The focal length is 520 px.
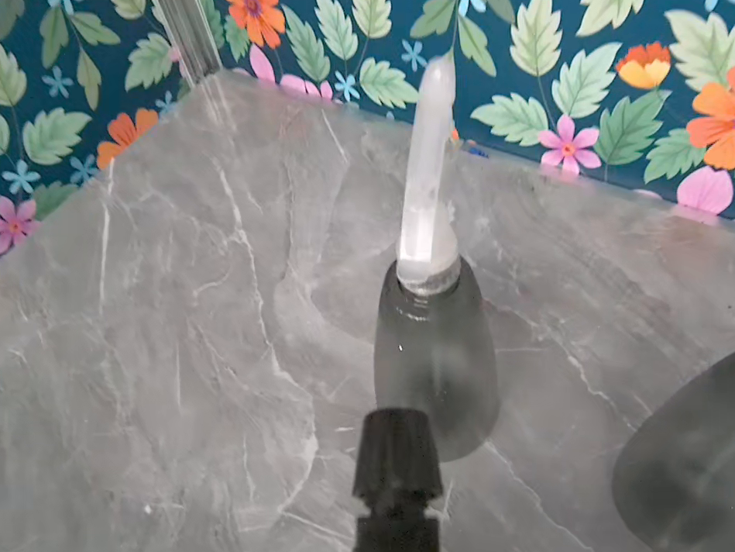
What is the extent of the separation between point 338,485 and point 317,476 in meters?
0.016

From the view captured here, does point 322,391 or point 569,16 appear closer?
point 322,391

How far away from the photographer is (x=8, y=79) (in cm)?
53.8

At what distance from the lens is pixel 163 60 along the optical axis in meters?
0.681

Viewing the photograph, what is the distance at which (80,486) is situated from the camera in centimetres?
36.4

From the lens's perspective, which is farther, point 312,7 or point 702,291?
point 312,7

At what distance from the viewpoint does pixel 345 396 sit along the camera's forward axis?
0.382 meters

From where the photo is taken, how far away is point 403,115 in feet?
1.880

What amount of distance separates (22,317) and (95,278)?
6.7 cm

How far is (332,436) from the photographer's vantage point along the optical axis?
364mm

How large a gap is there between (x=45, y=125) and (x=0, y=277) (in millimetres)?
170

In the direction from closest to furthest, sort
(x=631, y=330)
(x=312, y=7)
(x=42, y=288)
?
(x=631, y=330)
(x=42, y=288)
(x=312, y=7)

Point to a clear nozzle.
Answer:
(429, 187)

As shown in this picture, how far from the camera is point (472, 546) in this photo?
310 millimetres

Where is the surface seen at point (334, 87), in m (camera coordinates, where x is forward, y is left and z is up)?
(0.607, 0.035, 0.196)

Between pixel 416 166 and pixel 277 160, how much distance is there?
35.2 centimetres

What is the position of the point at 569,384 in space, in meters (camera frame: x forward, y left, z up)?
(0.368, -0.146, -0.074)

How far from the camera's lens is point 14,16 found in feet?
1.733
